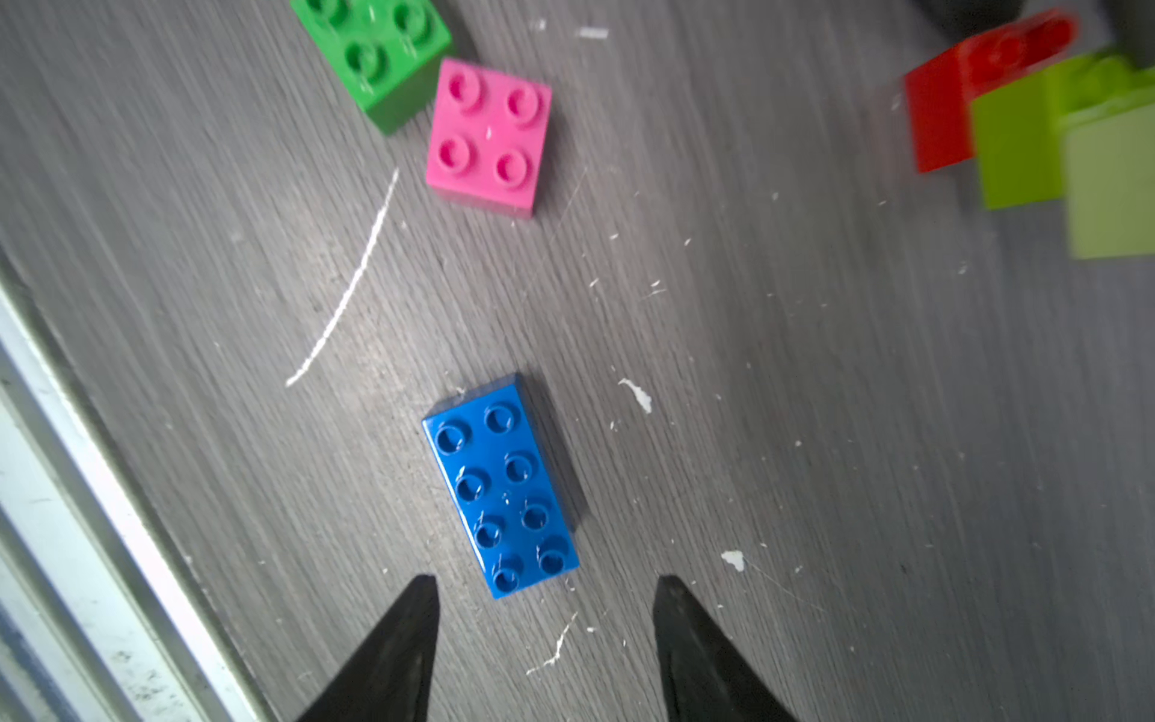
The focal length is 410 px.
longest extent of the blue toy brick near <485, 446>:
0.064 metres.
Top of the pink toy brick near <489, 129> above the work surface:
0.023 metres.
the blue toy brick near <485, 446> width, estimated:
0.030 metres.
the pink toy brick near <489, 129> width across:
0.031 metres.
